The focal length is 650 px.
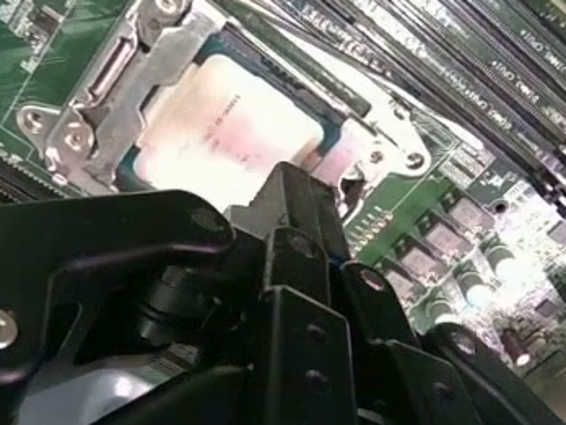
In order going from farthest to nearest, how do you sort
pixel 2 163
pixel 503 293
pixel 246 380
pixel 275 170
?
pixel 503 293
pixel 2 163
pixel 275 170
pixel 246 380

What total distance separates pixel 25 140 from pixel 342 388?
5.43 inches

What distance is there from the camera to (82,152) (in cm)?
18.0

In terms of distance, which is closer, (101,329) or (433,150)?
(101,329)

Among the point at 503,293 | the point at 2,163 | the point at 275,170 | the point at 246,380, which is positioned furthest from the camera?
the point at 503,293

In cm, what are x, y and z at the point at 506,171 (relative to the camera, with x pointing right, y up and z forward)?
(6.7, 1.2, 19.6)

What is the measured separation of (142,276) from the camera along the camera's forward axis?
10.3 cm

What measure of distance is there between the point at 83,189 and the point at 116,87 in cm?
3.7

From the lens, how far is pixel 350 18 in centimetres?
17.1

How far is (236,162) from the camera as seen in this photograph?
0.594 ft

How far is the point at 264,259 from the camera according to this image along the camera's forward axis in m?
0.118

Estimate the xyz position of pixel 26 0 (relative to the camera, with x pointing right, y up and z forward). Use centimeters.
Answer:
(-6.7, 5.5, 16.7)

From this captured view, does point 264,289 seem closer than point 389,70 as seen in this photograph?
Yes

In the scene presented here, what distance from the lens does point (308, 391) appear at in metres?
0.079

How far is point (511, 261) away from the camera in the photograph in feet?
0.661

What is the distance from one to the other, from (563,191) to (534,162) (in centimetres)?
1.3

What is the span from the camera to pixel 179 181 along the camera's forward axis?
0.184 metres

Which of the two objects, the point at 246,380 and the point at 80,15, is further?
the point at 80,15

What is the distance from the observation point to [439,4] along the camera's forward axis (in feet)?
0.560

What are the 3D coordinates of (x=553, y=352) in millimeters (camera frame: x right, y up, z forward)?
(96, -50, 230)

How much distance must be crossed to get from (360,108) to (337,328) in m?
0.099

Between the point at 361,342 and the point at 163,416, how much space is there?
4.3 cm
